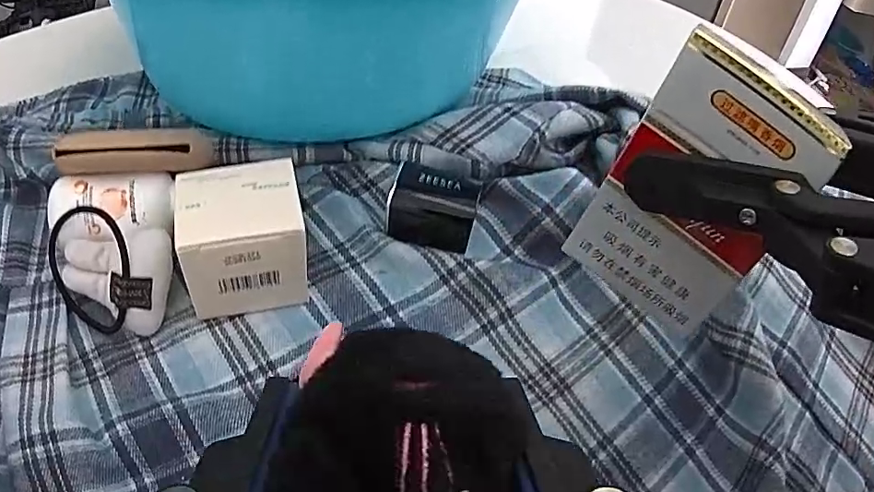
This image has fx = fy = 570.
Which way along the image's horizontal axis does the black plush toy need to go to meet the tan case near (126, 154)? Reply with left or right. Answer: left
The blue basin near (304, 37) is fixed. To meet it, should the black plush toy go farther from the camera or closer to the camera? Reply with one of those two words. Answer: farther
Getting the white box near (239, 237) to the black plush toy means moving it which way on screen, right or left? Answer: right
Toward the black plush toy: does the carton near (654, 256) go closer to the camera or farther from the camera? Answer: closer
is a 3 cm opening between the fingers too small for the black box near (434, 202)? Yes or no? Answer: Yes
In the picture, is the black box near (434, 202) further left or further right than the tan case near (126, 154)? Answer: right
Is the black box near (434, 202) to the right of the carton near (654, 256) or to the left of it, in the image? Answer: left
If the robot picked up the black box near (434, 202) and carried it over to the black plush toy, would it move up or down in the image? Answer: down
